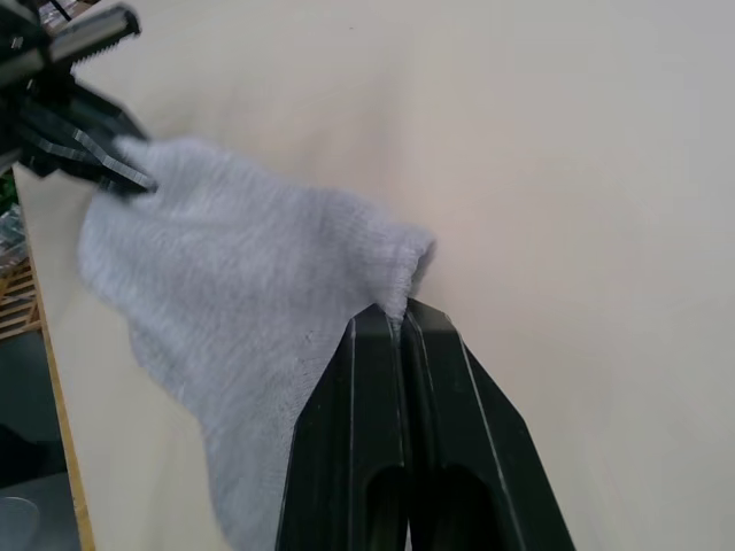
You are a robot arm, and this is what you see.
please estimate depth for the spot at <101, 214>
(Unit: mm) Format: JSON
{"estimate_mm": 198}
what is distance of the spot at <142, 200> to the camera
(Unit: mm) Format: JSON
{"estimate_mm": 188}
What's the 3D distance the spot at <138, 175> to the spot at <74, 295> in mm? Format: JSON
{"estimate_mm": 123}
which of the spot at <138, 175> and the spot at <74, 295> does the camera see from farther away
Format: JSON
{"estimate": "spot at <74, 295>"}
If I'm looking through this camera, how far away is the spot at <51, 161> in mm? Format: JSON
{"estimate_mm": 185}
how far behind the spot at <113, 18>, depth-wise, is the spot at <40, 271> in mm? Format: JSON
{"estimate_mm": 100}
